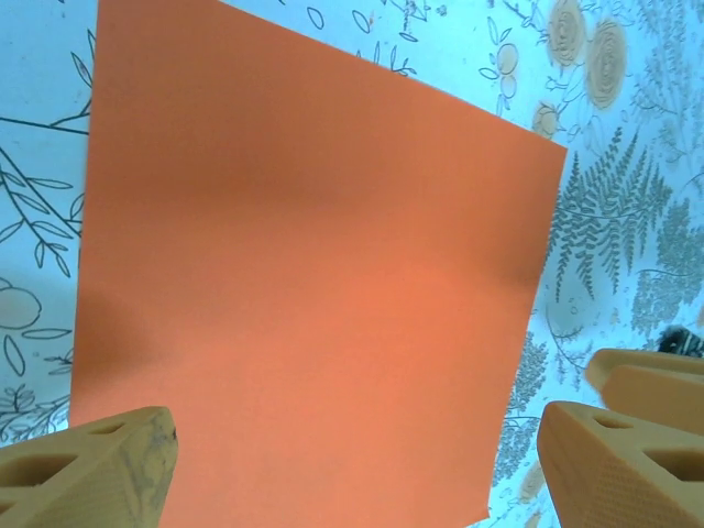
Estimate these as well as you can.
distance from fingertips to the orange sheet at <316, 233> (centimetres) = 6.0
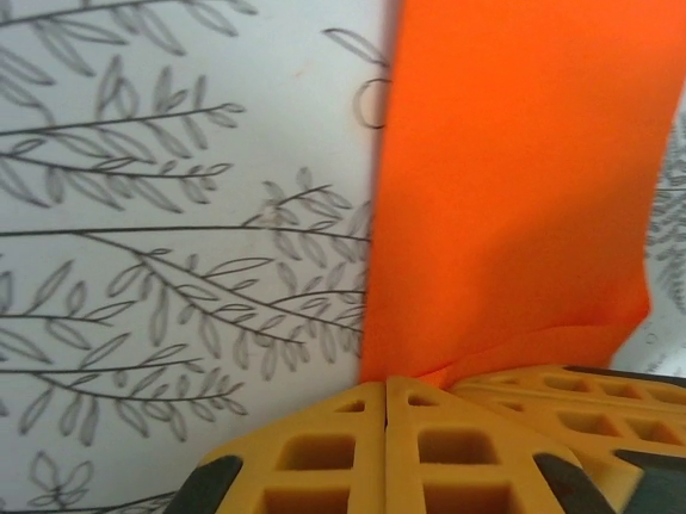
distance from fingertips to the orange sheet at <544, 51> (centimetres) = 7.6
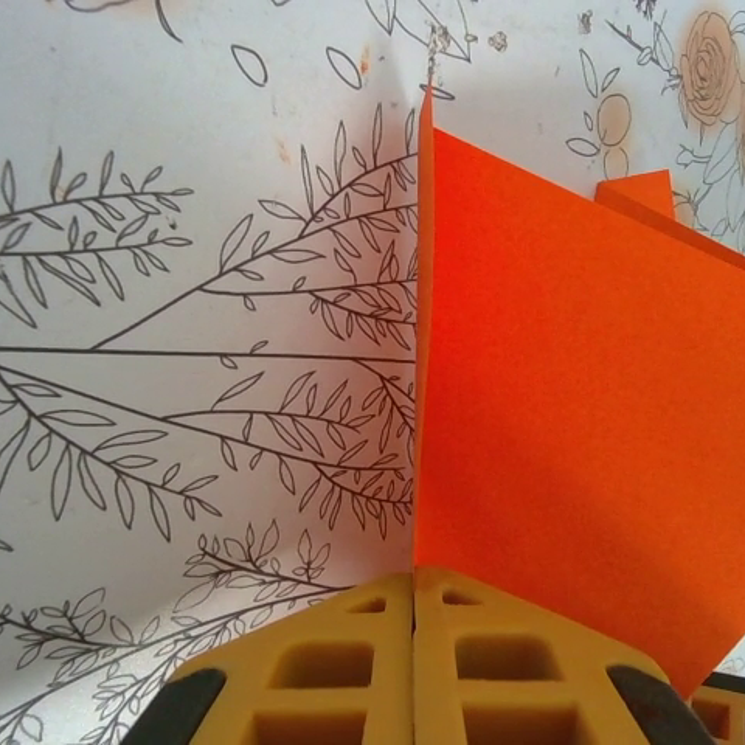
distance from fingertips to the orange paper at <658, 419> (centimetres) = 5.5
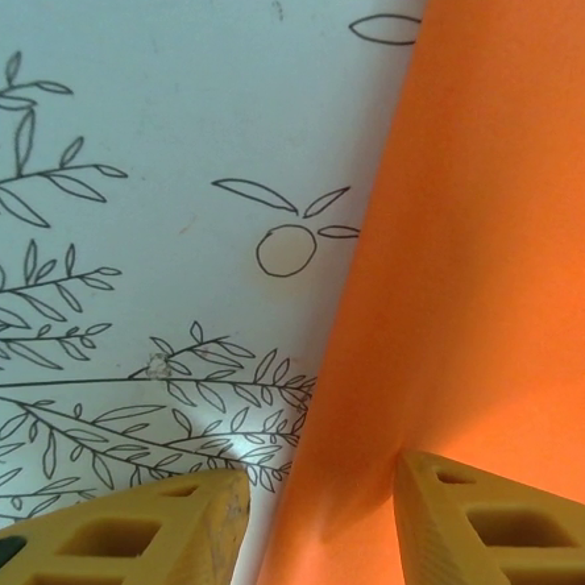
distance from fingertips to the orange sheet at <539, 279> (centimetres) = 5.3
